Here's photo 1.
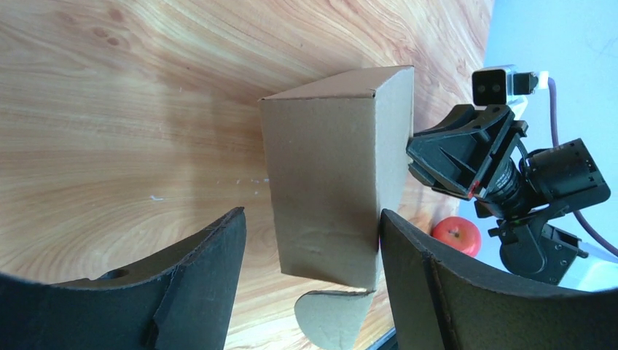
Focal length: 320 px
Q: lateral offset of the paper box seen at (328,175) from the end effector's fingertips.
About 0.7 centimeters to the right.
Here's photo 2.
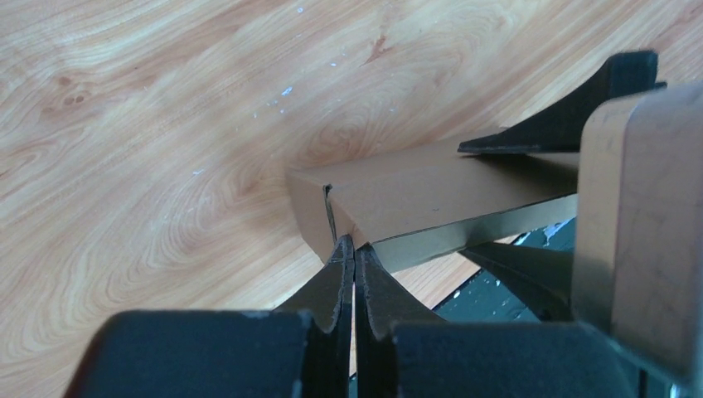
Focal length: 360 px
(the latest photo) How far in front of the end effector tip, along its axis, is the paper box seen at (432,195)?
Around 2.2 centimeters to go.
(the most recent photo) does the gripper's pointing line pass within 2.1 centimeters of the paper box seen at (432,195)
no
